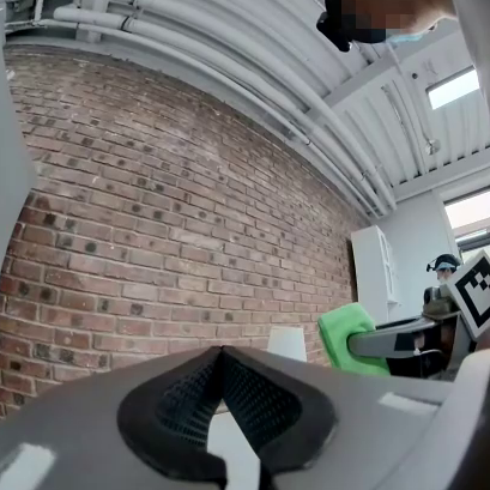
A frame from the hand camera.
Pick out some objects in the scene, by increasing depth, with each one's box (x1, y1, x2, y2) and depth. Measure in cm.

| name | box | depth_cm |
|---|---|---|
| green chair | [317, 303, 391, 376] | 19.2 |
| white cabinet | [351, 226, 399, 323] | 132.3 |

